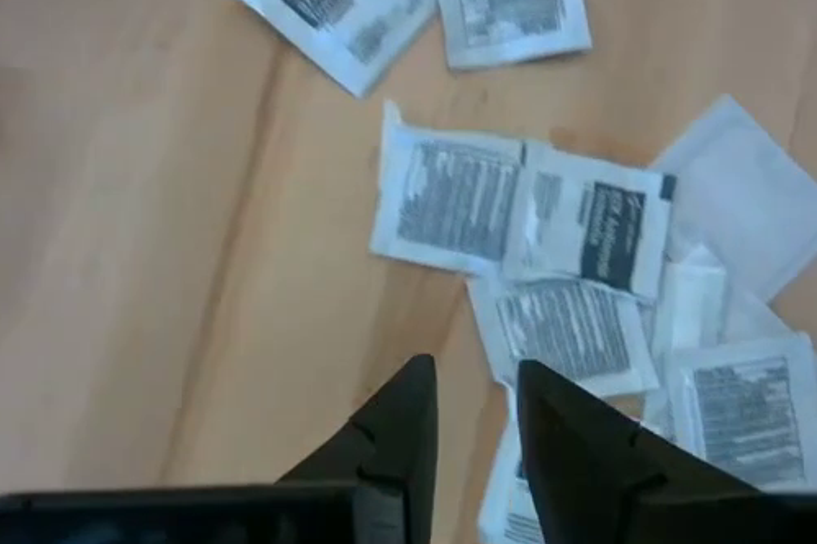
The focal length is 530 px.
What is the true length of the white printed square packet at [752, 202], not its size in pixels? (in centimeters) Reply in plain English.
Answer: About 6.5 cm.
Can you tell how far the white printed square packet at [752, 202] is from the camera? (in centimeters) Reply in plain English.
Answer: It's 19.1 cm away.
